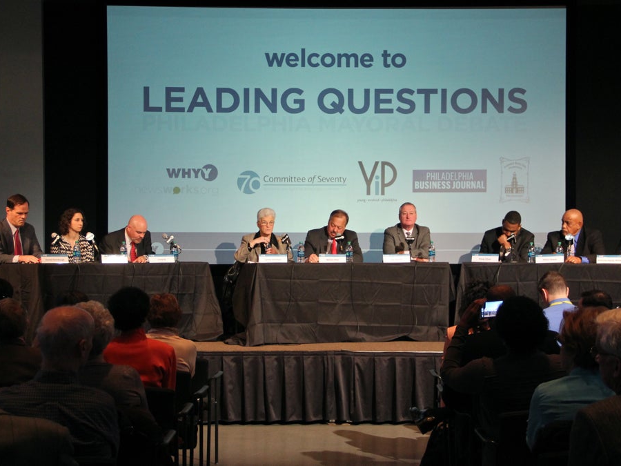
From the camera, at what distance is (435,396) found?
507 centimetres

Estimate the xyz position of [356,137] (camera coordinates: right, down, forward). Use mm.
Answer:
(423, -878, 7479)

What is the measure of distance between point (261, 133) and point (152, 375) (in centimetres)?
465

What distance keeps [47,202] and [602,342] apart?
666 centimetres

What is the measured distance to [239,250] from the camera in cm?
624

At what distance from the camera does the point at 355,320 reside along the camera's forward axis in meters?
5.58

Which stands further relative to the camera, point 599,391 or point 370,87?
point 370,87

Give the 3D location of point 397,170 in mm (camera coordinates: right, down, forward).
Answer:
(800, -573, 7480)

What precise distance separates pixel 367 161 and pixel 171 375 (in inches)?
182

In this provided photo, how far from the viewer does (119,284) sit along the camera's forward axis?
5.61 metres

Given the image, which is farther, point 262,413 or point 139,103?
point 139,103

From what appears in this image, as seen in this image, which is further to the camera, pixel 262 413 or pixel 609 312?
pixel 262 413

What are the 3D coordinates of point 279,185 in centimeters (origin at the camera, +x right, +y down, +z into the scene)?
(-28, -44, 747)

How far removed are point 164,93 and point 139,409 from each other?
17.7 ft

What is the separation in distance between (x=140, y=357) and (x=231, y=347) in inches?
95.0

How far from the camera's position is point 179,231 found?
750cm

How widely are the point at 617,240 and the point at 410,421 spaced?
3433 millimetres

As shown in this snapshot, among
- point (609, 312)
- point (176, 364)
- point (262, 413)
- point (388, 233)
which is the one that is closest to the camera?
point (609, 312)

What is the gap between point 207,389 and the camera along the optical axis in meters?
3.63

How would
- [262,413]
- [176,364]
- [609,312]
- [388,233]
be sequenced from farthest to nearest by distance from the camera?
[388,233]
[262,413]
[176,364]
[609,312]

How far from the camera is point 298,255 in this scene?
6118mm

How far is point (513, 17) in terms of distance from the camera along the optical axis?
24.3 ft

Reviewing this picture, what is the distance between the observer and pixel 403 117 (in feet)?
24.5
